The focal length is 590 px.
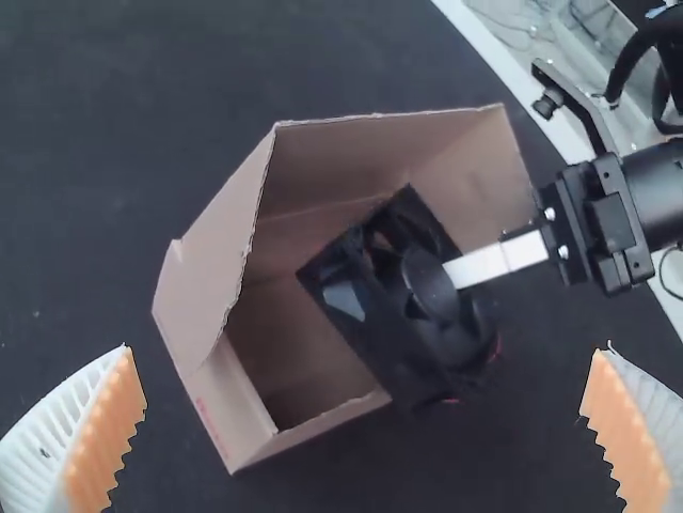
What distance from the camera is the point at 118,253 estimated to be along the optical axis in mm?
401

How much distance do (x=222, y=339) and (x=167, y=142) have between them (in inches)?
9.72

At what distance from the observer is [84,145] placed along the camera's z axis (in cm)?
43.6

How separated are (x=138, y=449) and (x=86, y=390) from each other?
0.259 m

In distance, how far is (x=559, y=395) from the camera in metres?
0.540

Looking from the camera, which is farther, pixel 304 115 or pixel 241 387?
pixel 304 115

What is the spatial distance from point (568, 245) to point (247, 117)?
36.8cm

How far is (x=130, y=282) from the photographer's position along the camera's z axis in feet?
1.293

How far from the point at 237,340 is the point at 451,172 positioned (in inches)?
7.47

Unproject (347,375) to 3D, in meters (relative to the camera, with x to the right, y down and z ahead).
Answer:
(-0.016, 0.082, 0.439)

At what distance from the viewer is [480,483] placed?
1.452 ft

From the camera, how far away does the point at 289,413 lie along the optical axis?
40.0 cm

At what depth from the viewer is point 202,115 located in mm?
519

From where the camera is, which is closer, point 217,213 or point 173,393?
point 217,213

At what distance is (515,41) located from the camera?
3.583 meters

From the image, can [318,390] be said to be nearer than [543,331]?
Yes

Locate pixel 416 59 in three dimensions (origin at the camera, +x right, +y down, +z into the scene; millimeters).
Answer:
(67, -287, 770)
